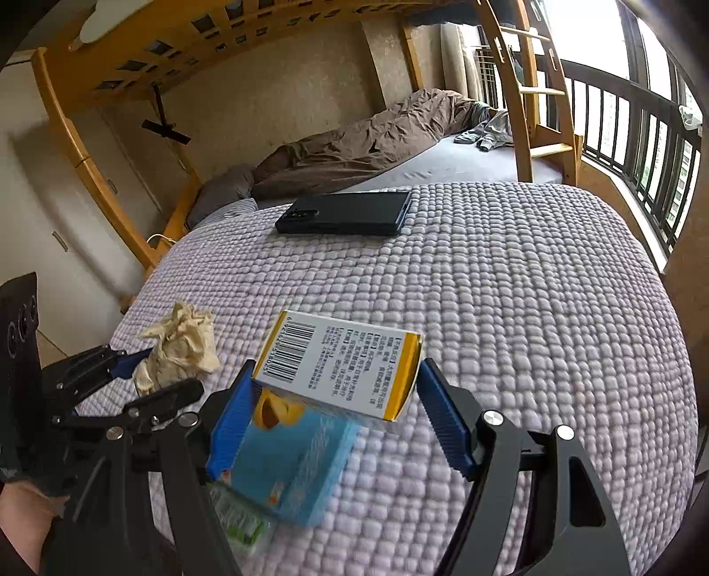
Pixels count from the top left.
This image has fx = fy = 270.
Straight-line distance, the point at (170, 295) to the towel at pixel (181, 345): twenty-three centimetres.
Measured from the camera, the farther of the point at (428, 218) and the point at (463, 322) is the point at (428, 218).
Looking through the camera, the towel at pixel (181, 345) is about fifteen centimetres away.
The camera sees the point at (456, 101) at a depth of one hundred forty centimetres.
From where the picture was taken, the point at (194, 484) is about five centimetres away.
